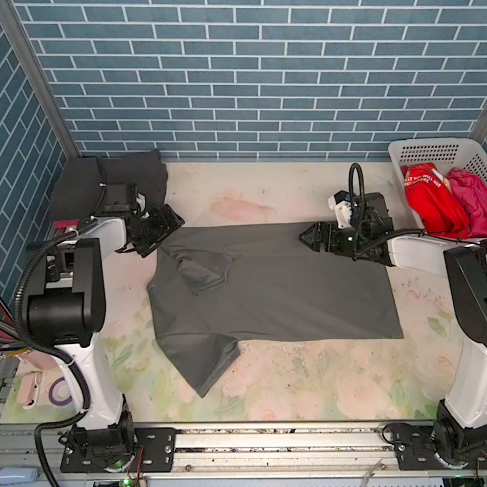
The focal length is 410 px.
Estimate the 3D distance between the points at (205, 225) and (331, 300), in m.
0.381
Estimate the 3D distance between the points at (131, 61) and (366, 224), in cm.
68.9
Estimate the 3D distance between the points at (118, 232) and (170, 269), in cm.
29.6
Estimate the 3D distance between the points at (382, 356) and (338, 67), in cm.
69.0
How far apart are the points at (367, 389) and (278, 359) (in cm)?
18.9
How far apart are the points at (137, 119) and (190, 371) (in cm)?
69.2
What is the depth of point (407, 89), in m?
1.089
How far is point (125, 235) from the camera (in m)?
0.755
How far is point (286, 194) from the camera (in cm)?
115.8
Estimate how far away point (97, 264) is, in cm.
55.8
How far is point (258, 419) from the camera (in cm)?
79.0
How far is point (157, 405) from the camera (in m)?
0.805
